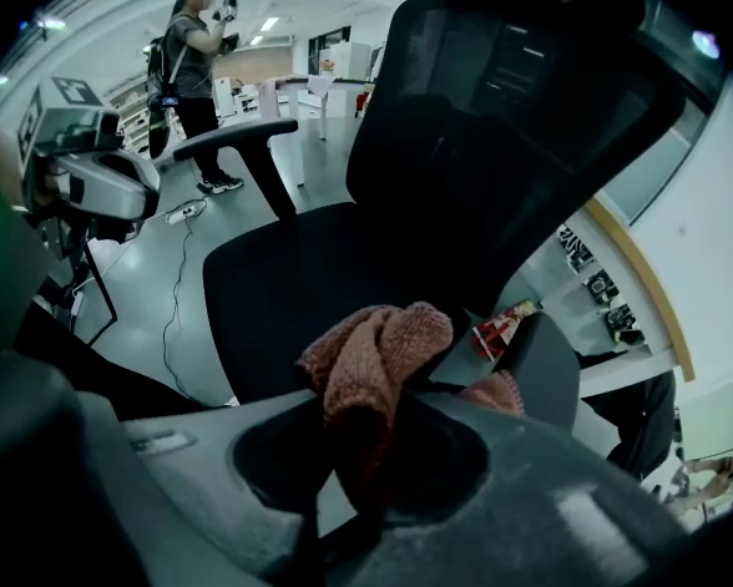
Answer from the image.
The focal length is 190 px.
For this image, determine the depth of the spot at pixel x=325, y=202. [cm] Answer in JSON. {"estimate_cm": 124.9}
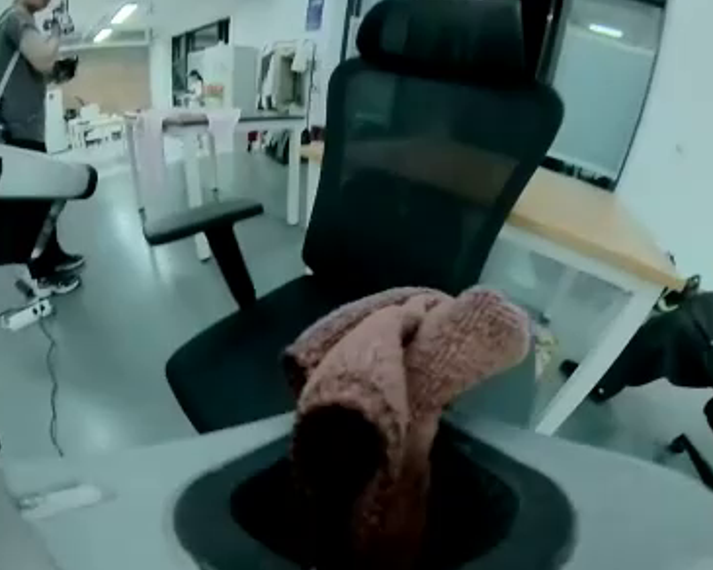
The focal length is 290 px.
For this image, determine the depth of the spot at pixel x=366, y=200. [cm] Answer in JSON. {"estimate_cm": 64.8}
